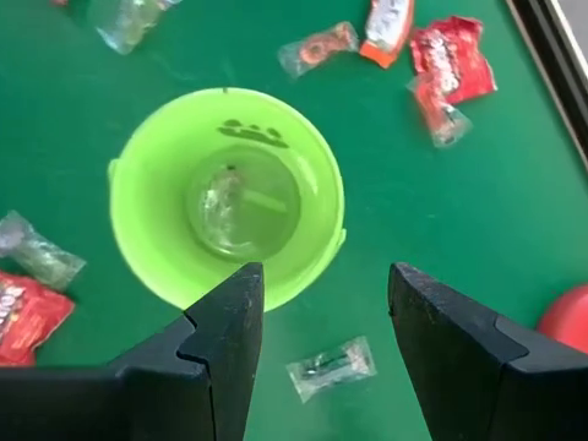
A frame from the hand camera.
### Operator question: is the red candy at (27, 310) on the right of the gripper?
No

### How far in front of the tool tip does the green cup sit along the approach axis, ignoring sideways offset (inches)? No need to be exact.
9 inches

### Going by the picture from the wrist, should the gripper shift up or shift down to point at the red packet at (450, 59)?
Up

### Horizontal alignment with the green cup requires moving which way, left or right?
Left

### Vertical misalignment, gripper frame, to the red candy at (27, 310): how much and which way (inches)? No need to be exact.
6 inches down

### In this wrist-cam shot, is the red packet at (450, 59) on the left or the right side of the fingers?
Right

### What's the approach-axis offset to the red packet at (450, 59) from the fingertips (inches)? No need to be exact.
12 inches

